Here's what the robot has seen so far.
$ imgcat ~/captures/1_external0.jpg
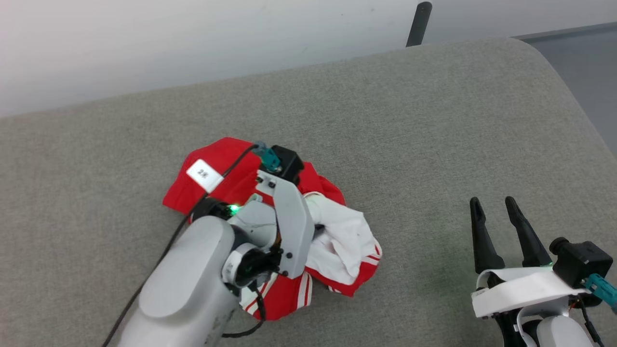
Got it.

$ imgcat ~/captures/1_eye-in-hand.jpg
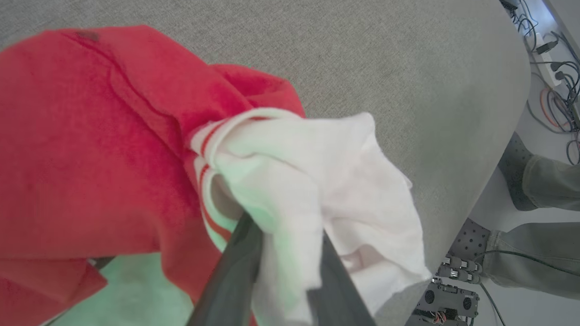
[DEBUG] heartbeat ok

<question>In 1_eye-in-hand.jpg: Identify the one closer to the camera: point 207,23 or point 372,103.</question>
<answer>Point 207,23 is closer.</answer>
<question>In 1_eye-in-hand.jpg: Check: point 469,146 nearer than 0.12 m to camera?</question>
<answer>No.</answer>
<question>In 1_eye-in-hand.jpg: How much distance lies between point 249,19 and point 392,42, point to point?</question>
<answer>Approximately 0.130 m.</answer>
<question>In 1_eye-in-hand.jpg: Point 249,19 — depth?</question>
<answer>The camera is 0.177 m from point 249,19.</answer>
